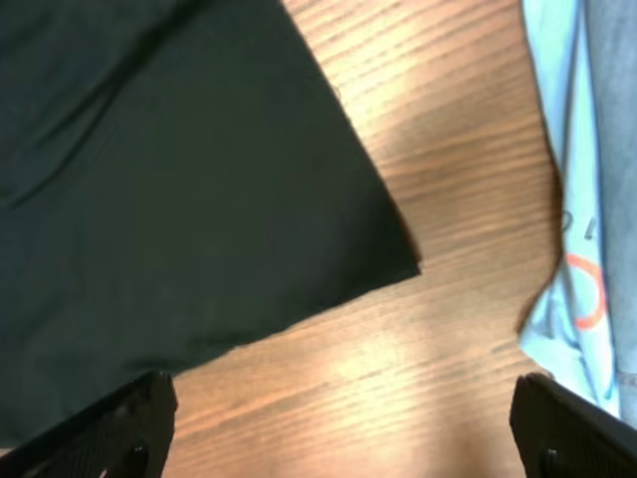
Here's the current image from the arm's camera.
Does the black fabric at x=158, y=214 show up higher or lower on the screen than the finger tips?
Higher
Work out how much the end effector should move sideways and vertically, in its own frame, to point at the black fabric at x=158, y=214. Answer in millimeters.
Left by 147 millimeters, down by 54 millimeters
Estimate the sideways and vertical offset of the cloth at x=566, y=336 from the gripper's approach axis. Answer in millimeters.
Right by 157 millimeters, down by 119 millimeters
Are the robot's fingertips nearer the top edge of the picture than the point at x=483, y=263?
No
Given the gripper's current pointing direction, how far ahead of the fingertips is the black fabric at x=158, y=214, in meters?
0.24 meters
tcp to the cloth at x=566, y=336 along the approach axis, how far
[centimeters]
18 centimeters
